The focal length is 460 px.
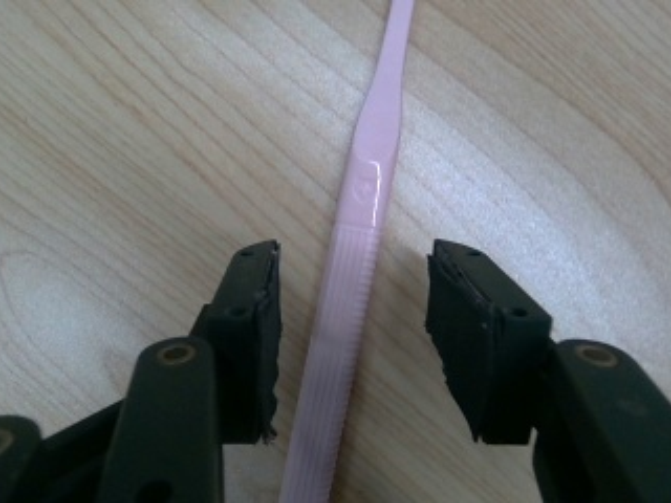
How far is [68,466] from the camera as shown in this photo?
5.7cm

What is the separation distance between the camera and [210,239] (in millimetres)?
125

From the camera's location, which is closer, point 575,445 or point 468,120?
point 575,445

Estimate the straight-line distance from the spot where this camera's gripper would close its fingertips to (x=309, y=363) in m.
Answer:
0.028

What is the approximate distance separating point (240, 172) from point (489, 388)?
8.5cm

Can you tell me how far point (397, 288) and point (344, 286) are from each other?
0.046 feet

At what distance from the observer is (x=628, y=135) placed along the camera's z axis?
0.120 meters

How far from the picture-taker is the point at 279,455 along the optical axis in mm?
124

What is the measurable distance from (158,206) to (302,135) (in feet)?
0.148

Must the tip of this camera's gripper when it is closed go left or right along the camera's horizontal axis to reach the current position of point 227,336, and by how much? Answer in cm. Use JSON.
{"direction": "left", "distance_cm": 2.1}

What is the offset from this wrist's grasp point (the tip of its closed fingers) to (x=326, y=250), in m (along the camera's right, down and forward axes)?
(-0.007, -0.007, 0.011)

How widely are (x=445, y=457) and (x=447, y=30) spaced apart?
0.114 metres

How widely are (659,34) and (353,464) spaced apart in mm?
138

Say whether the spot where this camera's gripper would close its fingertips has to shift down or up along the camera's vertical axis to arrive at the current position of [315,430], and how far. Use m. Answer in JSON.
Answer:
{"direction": "down", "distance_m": 0.041}

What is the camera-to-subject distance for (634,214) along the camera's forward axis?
0.120 metres

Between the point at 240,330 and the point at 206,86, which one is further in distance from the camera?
the point at 206,86

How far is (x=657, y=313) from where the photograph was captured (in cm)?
12.0

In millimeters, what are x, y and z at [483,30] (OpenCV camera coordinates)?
(39, -59, 122)

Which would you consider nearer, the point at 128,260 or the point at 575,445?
the point at 575,445

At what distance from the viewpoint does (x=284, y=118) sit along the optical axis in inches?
4.90

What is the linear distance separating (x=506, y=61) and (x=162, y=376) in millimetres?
113

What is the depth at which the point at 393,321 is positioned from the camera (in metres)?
0.123

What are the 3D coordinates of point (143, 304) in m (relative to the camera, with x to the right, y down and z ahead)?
(-0.054, 0.015, 0.126)

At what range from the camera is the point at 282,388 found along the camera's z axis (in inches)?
4.89

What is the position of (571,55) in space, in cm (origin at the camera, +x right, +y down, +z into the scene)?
(6.1, -5.1, 12.1)
